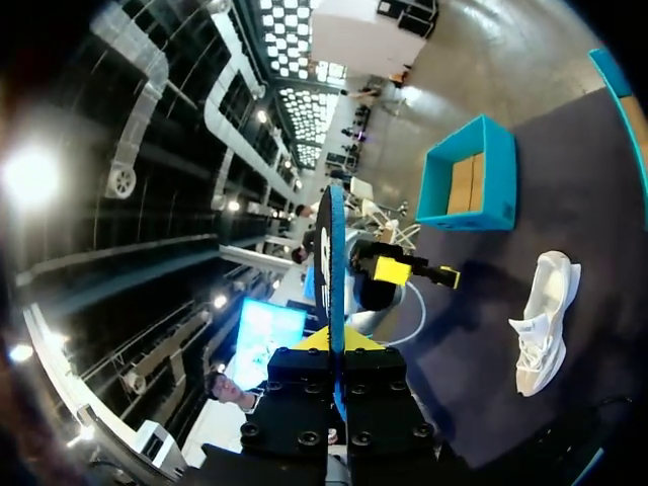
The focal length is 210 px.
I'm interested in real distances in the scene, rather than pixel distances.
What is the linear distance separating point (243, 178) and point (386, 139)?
471.2cm

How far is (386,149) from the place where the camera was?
4.996 m

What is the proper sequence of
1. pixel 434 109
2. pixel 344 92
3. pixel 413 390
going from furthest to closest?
1. pixel 344 92
2. pixel 434 109
3. pixel 413 390

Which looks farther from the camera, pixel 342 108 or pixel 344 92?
pixel 342 108

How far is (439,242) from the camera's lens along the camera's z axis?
0.804m

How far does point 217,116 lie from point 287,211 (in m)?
4.494

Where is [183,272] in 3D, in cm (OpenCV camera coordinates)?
(-410.3, 63.4, 456.1)

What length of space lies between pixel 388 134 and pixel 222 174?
4.812 meters

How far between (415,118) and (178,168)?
17.170ft

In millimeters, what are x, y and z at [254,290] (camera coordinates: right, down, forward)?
(-2978, 1462, 7093)

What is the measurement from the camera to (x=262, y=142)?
6.589 meters

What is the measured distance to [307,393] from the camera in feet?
0.229

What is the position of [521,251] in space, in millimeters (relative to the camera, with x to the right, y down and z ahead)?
(459, 7, 387)

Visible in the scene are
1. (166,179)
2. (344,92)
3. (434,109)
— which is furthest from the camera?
(344,92)

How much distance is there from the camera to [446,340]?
0.609m

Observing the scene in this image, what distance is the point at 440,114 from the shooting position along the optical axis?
7.784 ft

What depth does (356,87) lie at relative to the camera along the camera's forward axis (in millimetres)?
5803

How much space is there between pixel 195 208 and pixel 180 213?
1.924 ft

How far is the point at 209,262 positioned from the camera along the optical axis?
562.3 centimetres

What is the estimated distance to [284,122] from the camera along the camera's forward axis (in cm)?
692.7

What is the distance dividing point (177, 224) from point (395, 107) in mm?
6458

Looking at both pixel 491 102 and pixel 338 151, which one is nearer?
pixel 491 102

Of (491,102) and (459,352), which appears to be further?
(491,102)
